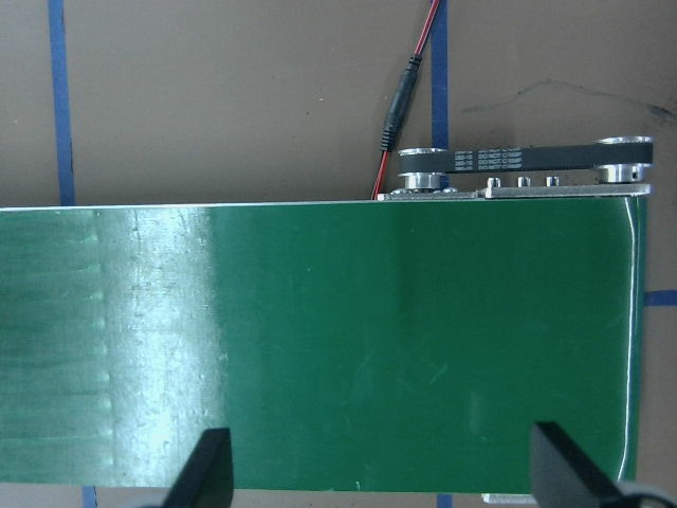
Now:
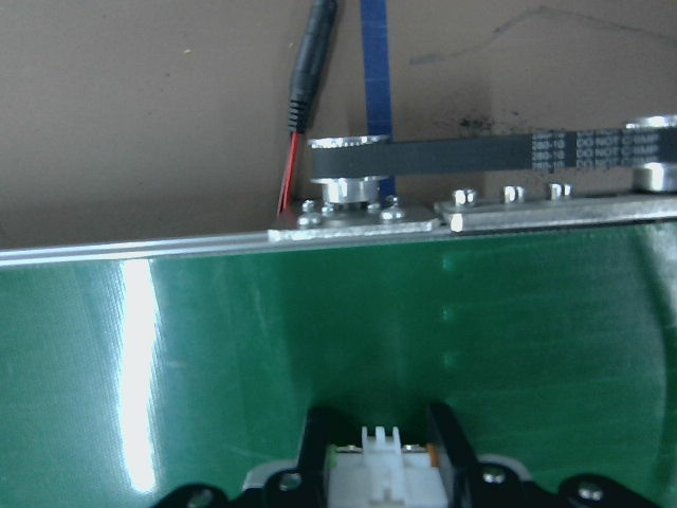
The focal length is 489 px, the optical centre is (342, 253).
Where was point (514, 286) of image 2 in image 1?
[524, 234]
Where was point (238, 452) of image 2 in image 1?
[349, 333]
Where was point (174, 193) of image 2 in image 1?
[302, 188]
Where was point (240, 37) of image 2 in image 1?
[355, 92]
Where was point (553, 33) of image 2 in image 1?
[556, 96]
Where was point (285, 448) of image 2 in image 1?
[378, 332]
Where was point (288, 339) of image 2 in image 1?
[386, 260]
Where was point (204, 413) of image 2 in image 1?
[331, 305]
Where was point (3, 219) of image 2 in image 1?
[191, 200]
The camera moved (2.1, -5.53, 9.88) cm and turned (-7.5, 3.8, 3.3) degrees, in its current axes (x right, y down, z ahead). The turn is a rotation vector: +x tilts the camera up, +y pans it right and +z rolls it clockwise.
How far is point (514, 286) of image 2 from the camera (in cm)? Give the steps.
Same point in image 1: (524, 234)
Lens distortion: small
With the camera's turn undone = (524, 234) rotated by (7.5, -3.8, -3.3) degrees = (487, 161)
Shift in y = 161 - 286 = -125 px
Pixels from centre = 161 - 253 = -92 px
Depth = (focal length * move down - pixels from centre * move ahead) / shift = (489 * (-5.53) - (-92) * 9.88) / (-125) = (-2704.17 - (-908.96)) / (-125) = -1795.21 / (-125) = 14.4 cm
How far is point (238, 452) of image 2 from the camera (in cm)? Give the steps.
Same point in image 1: (349, 333)
Lens distortion: small
With the camera's turn undone = (349, 333) rotated by (7.5, -3.8, -3.3) degrees = (319, 269)
Shift in y = 269 - 452 = -183 px
Pixels from centre = 269 - 253 = 16 px
Depth = (focal length * move down - pixels from centre * move ahead) / shift = (489 * (-5.53) - 16 * 9.88) / (-183) = (-2704.17 - 158.08) / (-183) = -2862.25 / (-183) = 15.6 cm
